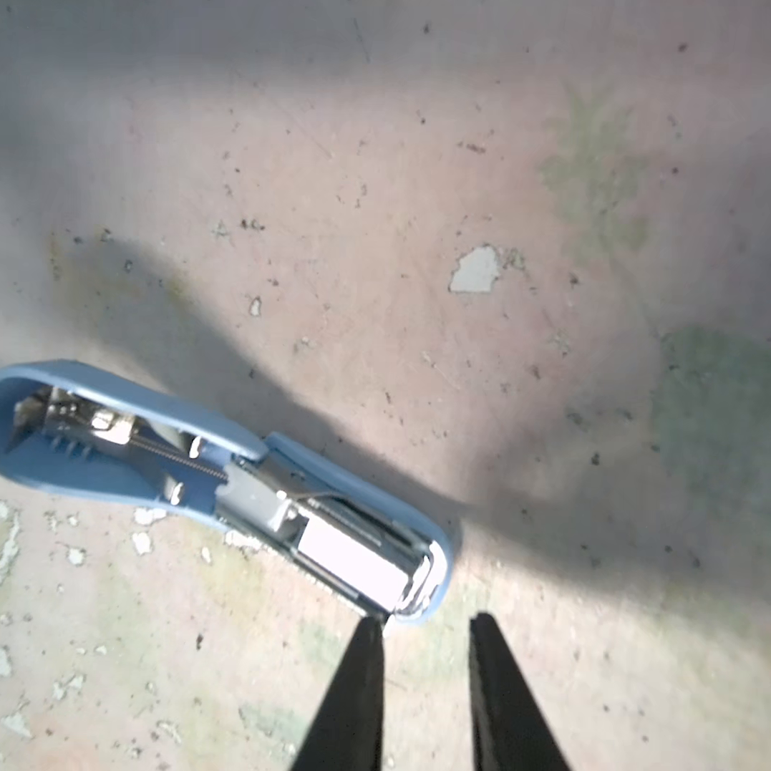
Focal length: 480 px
<question>Gripper-to-pale-blue plastic stapler at (x=76, y=432) alignment offset, please.</question>
<answer>7.9 centimeters to the left, 2.3 centimeters up</answer>
<question>how far forward must the claw go to be level with the pale-blue plastic stapler at (x=76, y=432)</question>
<answer>Approx. 3.3 centimeters</answer>
